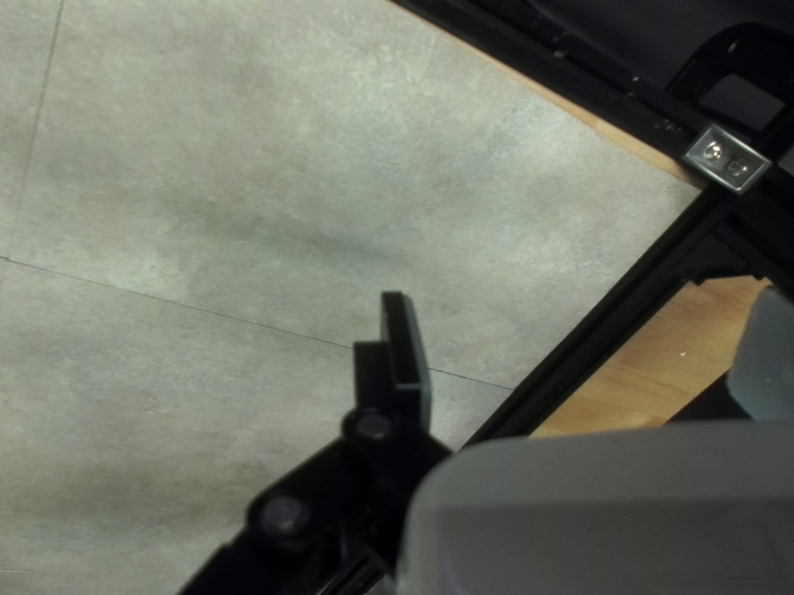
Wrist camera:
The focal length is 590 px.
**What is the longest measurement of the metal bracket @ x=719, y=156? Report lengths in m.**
That's around 0.034 m.

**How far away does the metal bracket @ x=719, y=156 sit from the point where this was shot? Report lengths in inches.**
About 11.3 in from the camera.

